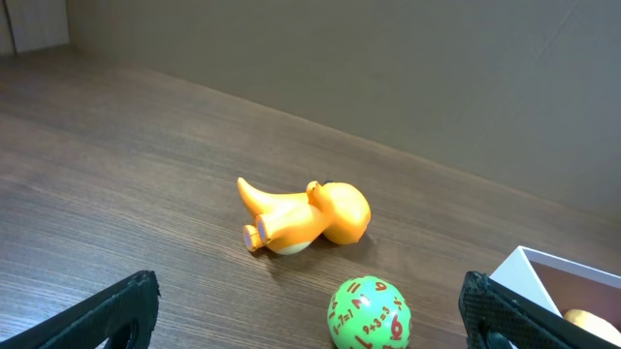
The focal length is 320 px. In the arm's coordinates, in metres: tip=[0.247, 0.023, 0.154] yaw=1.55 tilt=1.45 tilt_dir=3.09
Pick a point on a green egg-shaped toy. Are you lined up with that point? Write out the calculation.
Green egg-shaped toy: at (370, 318)
Where the gripper would land if it went straight down: below the image
Error right in the image ≈ 0.077 m
Error up in the image ≈ 0.071 m
Image right, in the arm's axes = (cos(yaw), sin(yaw)) = (cos(1.55), sin(1.55)) = (0.021, 1.000)
Image up, in the arm's axes = (-sin(yaw), cos(yaw)) = (-1.000, 0.021)
Move = error right × image right + error up × image up = 0.077 × (0.021, 1.000) + 0.071 × (-1.000, 0.021) = (-0.069, 0.078) m
Target = tip + move = (0.247, 0.023) + (-0.069, 0.078) = (0.178, 0.101) m
Length of the move = √((-0.069)² + 0.078²) = 0.104 m
Lined up (within 0.02 m)? 0.104 ≥ 0.02, so no
